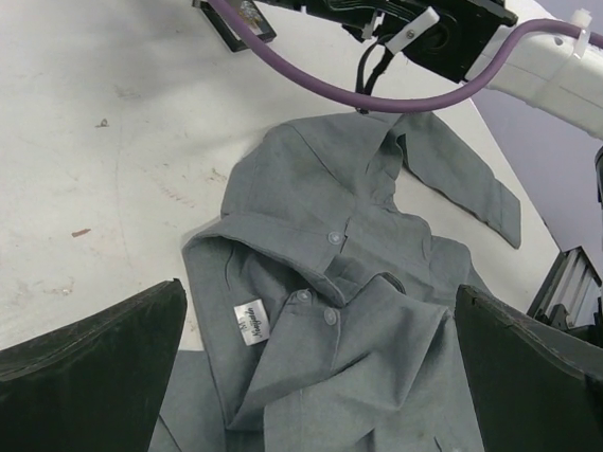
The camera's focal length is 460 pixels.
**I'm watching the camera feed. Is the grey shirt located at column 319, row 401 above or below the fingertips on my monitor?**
below

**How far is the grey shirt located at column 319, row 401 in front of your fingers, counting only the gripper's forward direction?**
0.9 in

